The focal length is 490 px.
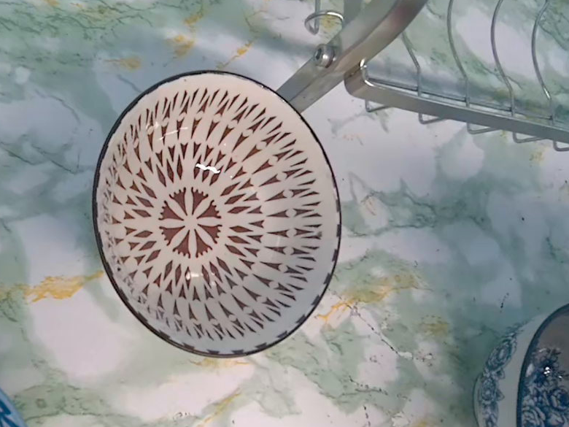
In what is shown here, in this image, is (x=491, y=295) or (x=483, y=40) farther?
(x=483, y=40)

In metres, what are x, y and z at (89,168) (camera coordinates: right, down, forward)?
(-0.100, -0.022, 0.236)

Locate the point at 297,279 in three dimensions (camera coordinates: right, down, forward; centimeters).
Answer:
(0.4, 2.9, 23.6)

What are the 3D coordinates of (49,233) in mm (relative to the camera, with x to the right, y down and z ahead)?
(-115, 9, 220)

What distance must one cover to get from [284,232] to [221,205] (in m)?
0.035

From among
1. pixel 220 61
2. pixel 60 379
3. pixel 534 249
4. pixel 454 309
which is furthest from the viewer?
pixel 534 249

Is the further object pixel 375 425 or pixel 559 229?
pixel 559 229

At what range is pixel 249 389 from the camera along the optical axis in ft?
0.862

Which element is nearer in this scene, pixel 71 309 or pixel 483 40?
pixel 71 309

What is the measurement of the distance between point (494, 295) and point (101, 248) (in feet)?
0.932

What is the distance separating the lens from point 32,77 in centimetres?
22.8

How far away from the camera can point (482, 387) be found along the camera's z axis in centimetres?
32.0

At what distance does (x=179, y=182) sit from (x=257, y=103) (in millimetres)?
53

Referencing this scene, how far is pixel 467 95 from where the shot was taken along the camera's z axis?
389 mm

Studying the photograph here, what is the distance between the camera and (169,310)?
0.217m

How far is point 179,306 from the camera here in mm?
225

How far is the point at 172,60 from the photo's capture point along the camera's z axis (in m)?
0.272

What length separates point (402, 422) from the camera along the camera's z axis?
31.1 cm

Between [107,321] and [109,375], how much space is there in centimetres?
2.5

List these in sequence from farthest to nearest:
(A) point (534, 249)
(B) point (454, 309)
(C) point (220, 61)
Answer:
(A) point (534, 249) > (B) point (454, 309) > (C) point (220, 61)

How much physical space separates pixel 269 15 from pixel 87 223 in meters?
0.168

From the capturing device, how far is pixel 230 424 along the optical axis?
9.99 inches

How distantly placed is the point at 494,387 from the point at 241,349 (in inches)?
6.79
